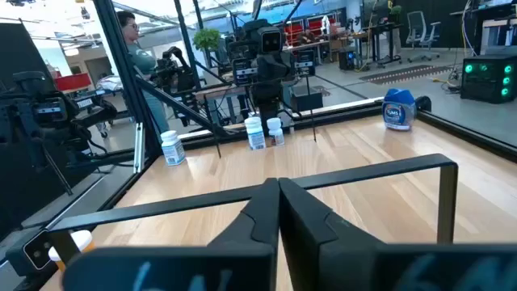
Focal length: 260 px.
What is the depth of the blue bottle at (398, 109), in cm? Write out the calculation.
Real size: about 9.2 cm
Edge pixels: (396, 130), (401, 89)
Size in the image = sqrt((401 - 396)^2 + (130 - 89)^2) = 41 px
Depth = focal length * real size / size in the image = 260 * 9.2 / 41 = 58.3 cm
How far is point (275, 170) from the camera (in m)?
0.552
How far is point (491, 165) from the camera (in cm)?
41.0
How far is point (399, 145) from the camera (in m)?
0.541
